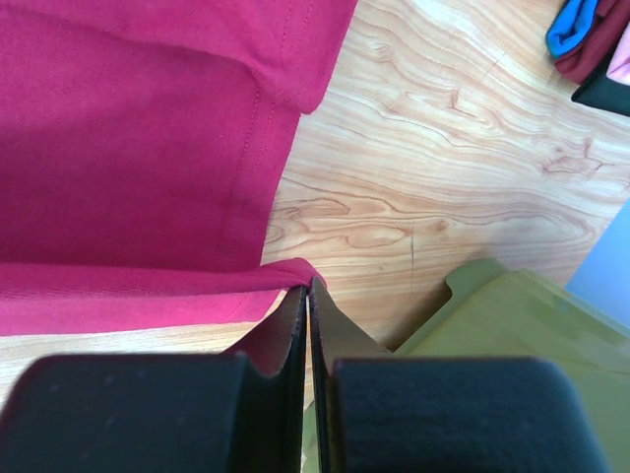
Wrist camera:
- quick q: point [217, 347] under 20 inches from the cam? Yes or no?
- yes
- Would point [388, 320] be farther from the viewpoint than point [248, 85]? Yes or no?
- yes
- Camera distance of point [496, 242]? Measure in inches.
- 11 inches
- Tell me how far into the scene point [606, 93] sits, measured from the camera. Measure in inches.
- 8 inches
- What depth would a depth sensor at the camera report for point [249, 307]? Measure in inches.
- 7 inches
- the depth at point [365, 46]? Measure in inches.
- 6 inches
